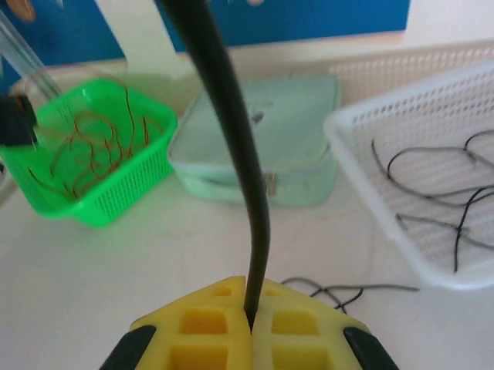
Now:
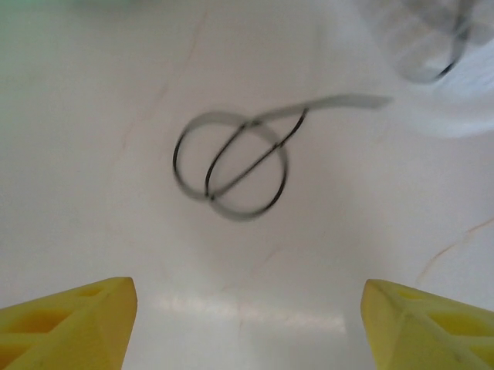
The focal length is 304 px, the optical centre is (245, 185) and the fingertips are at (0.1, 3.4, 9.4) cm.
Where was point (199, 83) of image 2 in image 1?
[293, 258]
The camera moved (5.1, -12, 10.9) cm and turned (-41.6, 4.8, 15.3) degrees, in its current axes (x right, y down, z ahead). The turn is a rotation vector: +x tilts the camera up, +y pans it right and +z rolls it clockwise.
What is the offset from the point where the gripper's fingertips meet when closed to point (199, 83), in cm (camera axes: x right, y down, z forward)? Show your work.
Match in image 1: (293, 258)
Lens distortion: small
With the camera's turn undone = (293, 258) rotated by (41.6, -4.8, -15.3) degrees = (257, 12)
Parallax in y = 12 - 83 = -71 px
Pixels from centre = 12 - 185 = -173 px
Depth = (focal length · move down - pixels from centre · move ahead) / parallax = (304 · (-12) - (-173) · 10.9) / (-71) = (-3648 - (-1885.7)) / (-71) = -1762.3 / (-71) = 24.8 cm
Right of the camera = (x - centre x) · depth / focal length = (199 - 245) · 24.8 / 304 = -3.8 cm
Down from the camera = (y - centre y) · depth / focal length = (83 - 185) · 24.8 / 304 = -8.3 cm
Offset = (right, down, depth) - fingertips = (-3.8, -8.3, 24.8) - (0.1, 3.4, 9.4) = (-3.9, -11.7, 15.4) cm
Between the fingers? no
